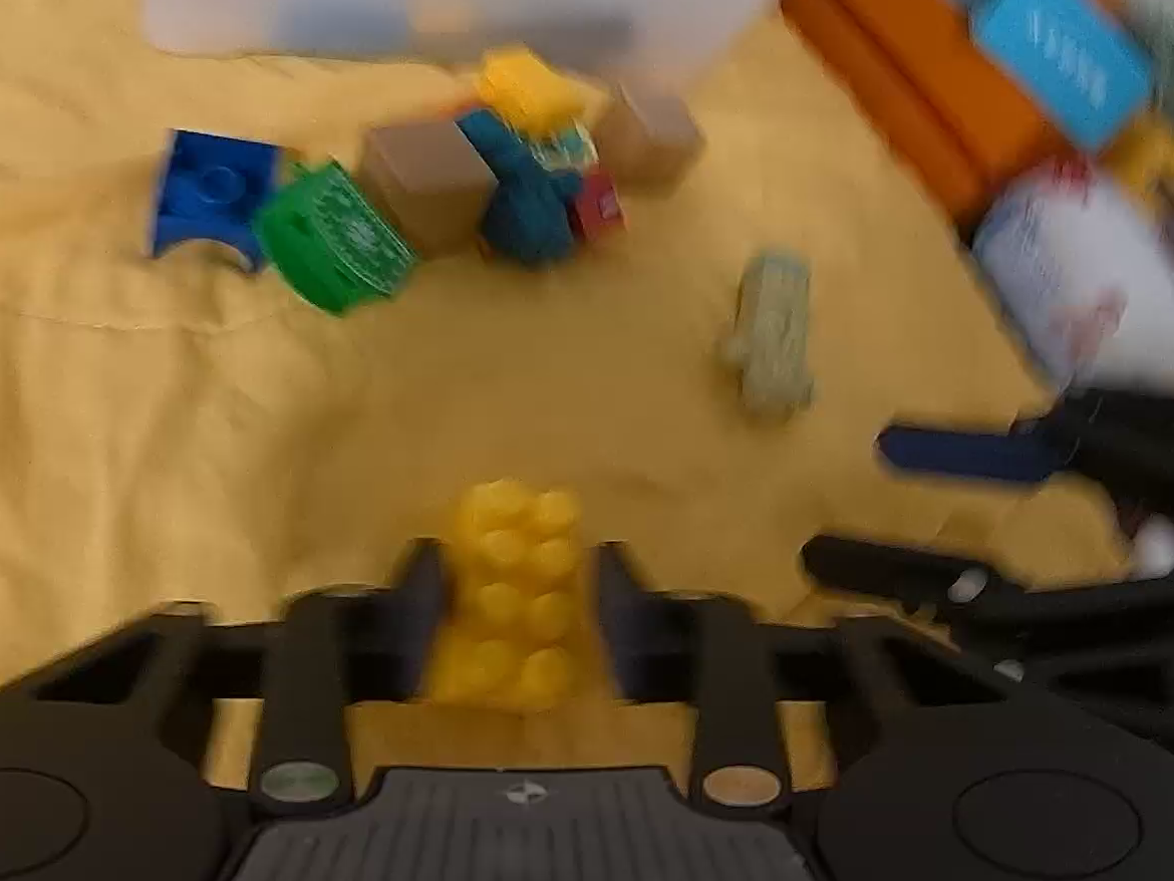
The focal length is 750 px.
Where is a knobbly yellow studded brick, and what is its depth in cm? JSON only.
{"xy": [515, 598], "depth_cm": 13.4}
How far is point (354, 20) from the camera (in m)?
0.227
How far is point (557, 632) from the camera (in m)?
0.134
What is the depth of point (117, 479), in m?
0.140
